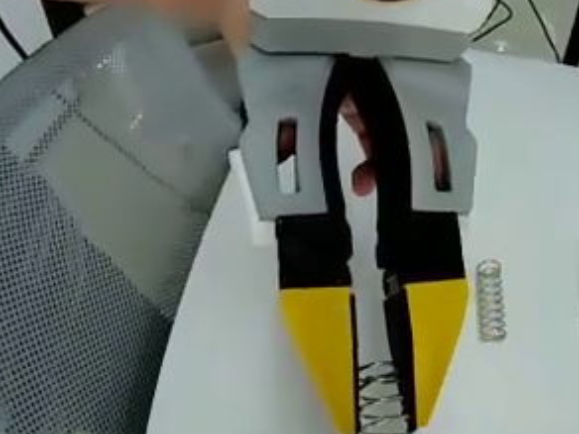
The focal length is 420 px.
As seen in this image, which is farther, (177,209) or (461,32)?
(177,209)

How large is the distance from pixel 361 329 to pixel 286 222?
0.439ft

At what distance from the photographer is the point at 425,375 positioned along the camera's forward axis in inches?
4.49

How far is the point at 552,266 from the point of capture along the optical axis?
242 millimetres

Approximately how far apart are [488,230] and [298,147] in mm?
198

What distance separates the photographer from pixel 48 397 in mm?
199

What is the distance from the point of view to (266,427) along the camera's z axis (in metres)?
0.206

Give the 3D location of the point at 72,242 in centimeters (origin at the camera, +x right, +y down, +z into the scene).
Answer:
(-13.9, 1.0, 24.2)

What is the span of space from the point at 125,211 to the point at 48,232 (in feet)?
0.208

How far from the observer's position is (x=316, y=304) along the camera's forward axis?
120mm

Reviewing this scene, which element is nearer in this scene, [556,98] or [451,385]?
[451,385]

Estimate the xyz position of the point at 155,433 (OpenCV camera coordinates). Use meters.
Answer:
(-0.084, 0.119, 0.213)

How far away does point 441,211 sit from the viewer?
12.9 cm

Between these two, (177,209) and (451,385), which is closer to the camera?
(451,385)

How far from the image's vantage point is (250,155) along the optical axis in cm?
13.2

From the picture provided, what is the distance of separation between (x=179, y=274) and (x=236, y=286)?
60 millimetres

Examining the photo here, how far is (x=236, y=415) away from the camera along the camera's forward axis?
0.698 feet
